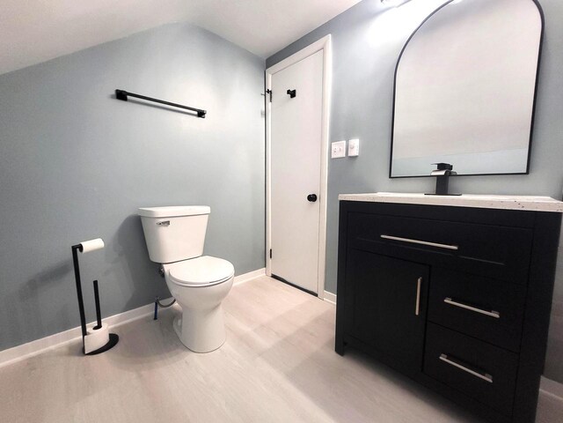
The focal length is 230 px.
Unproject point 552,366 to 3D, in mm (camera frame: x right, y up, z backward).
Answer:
(1190, -679, -1007)

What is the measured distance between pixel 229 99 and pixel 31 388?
6.82 ft

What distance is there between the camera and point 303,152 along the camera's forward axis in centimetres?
191

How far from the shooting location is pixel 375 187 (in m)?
1.53

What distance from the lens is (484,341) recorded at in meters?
0.82

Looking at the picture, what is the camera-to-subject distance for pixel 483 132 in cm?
111

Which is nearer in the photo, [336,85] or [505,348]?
[505,348]

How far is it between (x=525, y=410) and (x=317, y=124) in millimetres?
1770

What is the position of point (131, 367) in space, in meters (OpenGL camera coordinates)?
(-0.76, -0.79, -1.16)

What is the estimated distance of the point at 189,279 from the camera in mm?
1194

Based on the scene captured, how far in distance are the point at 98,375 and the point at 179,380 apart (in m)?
0.40

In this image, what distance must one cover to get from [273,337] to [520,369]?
109 centimetres

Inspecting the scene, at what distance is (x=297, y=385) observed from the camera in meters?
1.07

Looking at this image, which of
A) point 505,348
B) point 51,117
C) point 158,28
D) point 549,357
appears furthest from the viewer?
point 158,28

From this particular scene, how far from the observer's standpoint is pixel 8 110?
1110 millimetres

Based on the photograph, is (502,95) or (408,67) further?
(408,67)

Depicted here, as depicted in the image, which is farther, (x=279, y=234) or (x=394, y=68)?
(x=279, y=234)

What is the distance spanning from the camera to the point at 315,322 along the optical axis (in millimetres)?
1558

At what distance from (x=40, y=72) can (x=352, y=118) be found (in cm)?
179

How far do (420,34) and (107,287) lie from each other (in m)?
2.40

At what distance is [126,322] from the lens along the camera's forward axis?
5.05 ft

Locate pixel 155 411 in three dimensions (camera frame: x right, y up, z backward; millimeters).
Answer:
(-519, -820, -941)

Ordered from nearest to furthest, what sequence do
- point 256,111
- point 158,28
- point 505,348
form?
point 505,348, point 158,28, point 256,111
